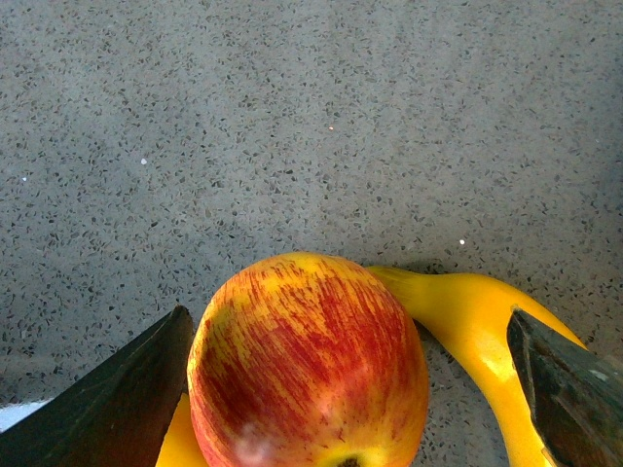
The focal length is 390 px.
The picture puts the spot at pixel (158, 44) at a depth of 222 millimetres.
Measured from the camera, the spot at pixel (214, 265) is 179 millimetres away.
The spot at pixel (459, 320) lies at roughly 145 millimetres from the camera.
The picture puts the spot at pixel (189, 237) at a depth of 183 millimetres.
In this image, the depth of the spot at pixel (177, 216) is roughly 187 millimetres.
